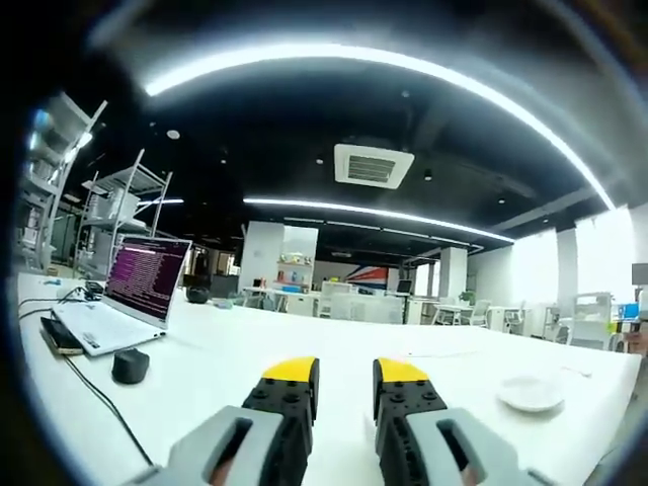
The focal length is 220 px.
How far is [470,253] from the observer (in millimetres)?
6149

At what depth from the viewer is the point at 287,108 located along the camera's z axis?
70.94 inches

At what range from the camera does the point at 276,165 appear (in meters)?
2.922

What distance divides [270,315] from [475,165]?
9.808 ft

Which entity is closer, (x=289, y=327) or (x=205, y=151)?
(x=289, y=327)

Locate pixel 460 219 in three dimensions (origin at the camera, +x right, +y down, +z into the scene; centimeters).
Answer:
(261.8, -92.5, 404.1)

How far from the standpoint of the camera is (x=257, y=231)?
17.228ft

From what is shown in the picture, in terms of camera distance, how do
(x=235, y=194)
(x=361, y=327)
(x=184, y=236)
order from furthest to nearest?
(x=184, y=236) → (x=235, y=194) → (x=361, y=327)

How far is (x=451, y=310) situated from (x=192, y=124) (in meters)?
5.510

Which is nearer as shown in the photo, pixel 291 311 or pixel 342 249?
pixel 291 311

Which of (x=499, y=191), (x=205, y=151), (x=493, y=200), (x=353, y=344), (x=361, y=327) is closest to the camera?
(x=353, y=344)

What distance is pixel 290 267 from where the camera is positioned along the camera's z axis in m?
4.147

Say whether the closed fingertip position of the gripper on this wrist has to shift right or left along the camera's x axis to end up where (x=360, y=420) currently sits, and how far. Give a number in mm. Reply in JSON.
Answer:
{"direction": "right", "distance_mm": 32}

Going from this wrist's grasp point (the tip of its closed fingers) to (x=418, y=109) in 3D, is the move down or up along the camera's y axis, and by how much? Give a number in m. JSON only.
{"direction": "up", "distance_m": 1.587}

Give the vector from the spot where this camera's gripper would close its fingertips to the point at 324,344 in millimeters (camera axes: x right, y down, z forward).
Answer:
(-43, 205, 502)

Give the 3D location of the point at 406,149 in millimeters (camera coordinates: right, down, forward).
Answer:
(840, -1408, 2315)

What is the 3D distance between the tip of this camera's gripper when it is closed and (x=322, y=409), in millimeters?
215

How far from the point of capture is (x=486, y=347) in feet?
1.980

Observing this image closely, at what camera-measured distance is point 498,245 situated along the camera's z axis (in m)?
5.003

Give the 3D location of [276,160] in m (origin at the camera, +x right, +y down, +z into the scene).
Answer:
(-0.912, -1.483, 2.780)

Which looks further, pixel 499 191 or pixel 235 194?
pixel 235 194

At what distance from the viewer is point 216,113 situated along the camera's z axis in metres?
1.734

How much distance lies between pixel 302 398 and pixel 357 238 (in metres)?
5.611

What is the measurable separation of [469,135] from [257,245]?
504.6cm

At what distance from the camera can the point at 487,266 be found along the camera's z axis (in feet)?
17.762

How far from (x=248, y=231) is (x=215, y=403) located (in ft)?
18.247

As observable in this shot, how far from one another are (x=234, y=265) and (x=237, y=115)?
4071mm
